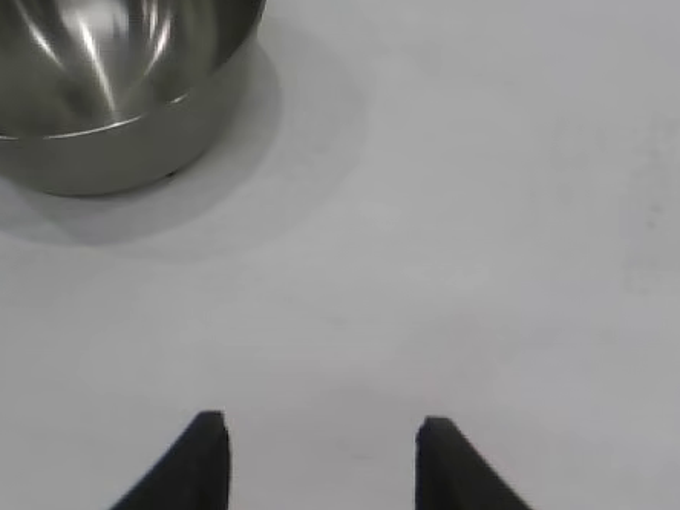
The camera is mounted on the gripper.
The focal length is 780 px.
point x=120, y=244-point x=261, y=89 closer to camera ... point x=120, y=244
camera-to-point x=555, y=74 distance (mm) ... 483
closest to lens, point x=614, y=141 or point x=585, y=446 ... point x=585, y=446
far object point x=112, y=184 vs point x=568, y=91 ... point x=568, y=91
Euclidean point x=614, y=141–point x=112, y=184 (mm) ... 277
